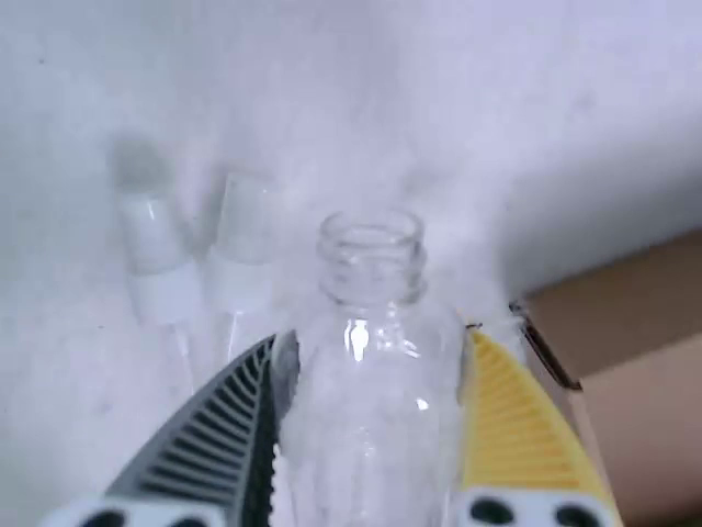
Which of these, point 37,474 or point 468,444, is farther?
point 37,474

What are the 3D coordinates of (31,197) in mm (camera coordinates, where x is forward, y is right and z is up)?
(154, -95, 19)

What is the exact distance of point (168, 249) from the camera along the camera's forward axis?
160 mm

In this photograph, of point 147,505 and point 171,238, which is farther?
point 171,238

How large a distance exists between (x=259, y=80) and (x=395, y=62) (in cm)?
3.7

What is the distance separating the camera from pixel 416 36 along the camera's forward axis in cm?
13.0

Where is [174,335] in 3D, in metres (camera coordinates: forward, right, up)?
(0.176, -0.058, -0.027)

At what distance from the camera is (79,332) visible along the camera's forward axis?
6.99 inches

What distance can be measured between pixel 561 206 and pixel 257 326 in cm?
10.5

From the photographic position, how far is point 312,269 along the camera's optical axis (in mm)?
161

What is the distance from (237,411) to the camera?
9.8 centimetres

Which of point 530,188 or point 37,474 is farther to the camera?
point 37,474

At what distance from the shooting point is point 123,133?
14.4 centimetres

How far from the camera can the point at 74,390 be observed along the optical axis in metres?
0.19

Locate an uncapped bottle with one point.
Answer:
(372, 275)

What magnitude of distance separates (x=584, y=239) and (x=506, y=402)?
3.06 inches

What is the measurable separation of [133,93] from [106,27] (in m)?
0.02

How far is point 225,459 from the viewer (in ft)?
0.28
